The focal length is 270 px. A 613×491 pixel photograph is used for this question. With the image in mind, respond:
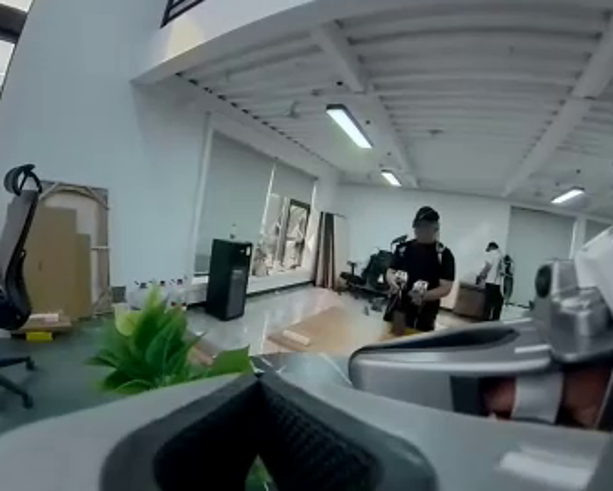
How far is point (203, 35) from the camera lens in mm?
1693

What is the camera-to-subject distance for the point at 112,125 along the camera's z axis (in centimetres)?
216.6

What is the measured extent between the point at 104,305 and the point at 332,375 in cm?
245.6

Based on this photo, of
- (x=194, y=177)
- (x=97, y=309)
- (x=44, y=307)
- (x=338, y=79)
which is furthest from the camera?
(x=194, y=177)

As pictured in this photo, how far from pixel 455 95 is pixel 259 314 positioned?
3.612m

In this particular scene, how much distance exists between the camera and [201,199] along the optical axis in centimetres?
340.6

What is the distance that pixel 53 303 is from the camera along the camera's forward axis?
1697 millimetres

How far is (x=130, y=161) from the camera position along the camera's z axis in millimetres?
2416

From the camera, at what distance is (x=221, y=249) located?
346.9 cm

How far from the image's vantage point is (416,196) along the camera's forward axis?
5.633 meters

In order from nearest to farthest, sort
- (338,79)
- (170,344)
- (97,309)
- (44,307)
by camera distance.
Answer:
1. (170,344)
2. (44,307)
3. (97,309)
4. (338,79)

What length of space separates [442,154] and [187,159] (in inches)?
151.90

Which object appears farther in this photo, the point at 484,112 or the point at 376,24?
the point at 484,112

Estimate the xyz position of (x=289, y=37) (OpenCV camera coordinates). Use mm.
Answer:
(-88, -1709, 1956)

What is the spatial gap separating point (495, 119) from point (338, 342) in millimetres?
3019

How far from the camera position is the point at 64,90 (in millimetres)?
1682

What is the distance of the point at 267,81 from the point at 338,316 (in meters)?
2.531

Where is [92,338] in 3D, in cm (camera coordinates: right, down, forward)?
(-163.7, 74.2, 168.5)

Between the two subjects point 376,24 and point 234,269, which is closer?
point 376,24

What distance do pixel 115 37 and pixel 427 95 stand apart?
323.2 centimetres

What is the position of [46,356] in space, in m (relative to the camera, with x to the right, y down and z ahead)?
(-1.682, 0.759, 1.261)

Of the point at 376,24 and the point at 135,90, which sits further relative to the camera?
the point at 135,90

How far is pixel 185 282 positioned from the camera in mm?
3317
